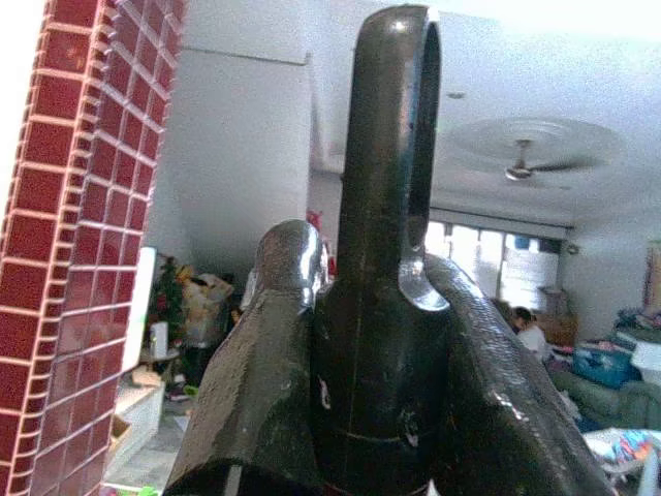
<question>Say the depth of pixel 99,67. Report lengths in cm. Number only.</question>
<answer>42.2</answer>
<question>Compared with pixel 145,143, is pixel 345,310 farther from the camera?</question>
<answer>Nope</answer>
<question>Check if pixel 60,432 is closer to camera than pixel 310,371.</question>
<answer>Nope</answer>
<question>Tell me: pixel 86,146 or pixel 143,179, which is nearer the camera?</question>
<answer>pixel 86,146</answer>
<question>Find the real distance, not the image one, between pixel 145,143 and pixel 310,371. Report lengths in cm. Number only.</question>
<answer>54.2</answer>
<question>Any idea how far pixel 345,310 is from pixel 60,432 (cm)? Number only.</question>
<answer>54.1</answer>
<question>How far off is pixel 99,67 from pixel 143,179 (cm)? Number only.</question>
<answer>15.0</answer>
